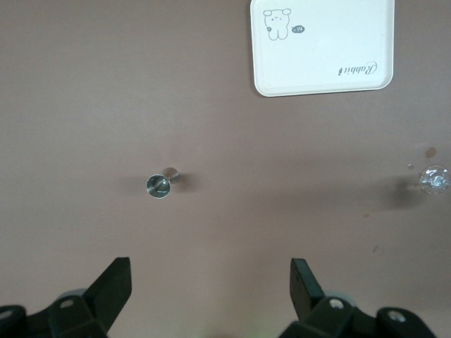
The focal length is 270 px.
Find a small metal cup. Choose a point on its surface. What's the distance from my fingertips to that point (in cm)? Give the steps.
Where the fingertips would meet: at (210, 275), depth ~ 16.4 cm
Small metal cup: at (158, 183), depth ~ 53.7 cm
Ahead = object depth - fingertip depth = 53.7 - 16.4 = 37.3 cm
Right of the fingertips ~ -12.5 cm
Down from the fingertips ~ -4.0 cm
Distance = sqrt(ahead**2 + right**2 + down**2) = sqrt(37.3**2 + (-12.5)**2 + (-4.0)**2) = 39.5 cm
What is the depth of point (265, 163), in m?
0.64
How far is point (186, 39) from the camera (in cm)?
59.6
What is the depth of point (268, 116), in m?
0.62
